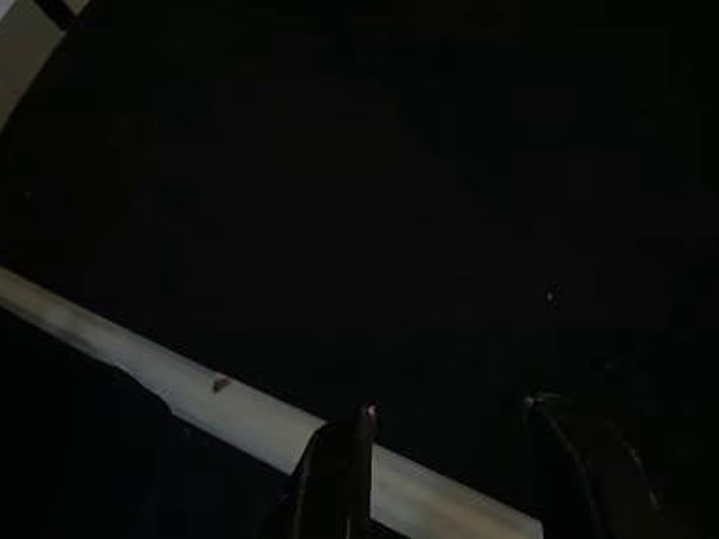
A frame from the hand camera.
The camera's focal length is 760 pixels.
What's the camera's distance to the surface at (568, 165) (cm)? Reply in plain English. The surface at (568, 165) appears at a camera distance of 82.6 centimetres.
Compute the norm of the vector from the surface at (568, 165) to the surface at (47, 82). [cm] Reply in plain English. The vector from the surface at (568, 165) to the surface at (47, 82) has a length of 72.0 centimetres.
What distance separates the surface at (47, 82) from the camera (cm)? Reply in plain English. From the viewpoint of this photo, the surface at (47, 82) is 108.8 centimetres away.
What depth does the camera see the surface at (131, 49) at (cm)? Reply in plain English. Seen from the camera, the surface at (131, 49) lies at a depth of 107.0 centimetres.
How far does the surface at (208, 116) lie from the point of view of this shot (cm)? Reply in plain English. The distance between the lens and the surface at (208, 116) is 98.6 centimetres.
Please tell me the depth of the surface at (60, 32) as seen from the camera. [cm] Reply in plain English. The z-distance from the camera to the surface at (60, 32) is 111.6 centimetres.
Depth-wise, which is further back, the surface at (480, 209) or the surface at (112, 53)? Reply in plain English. Of the pair the surface at (480, 209) and the surface at (112, 53), the one farther out is the surface at (112, 53).
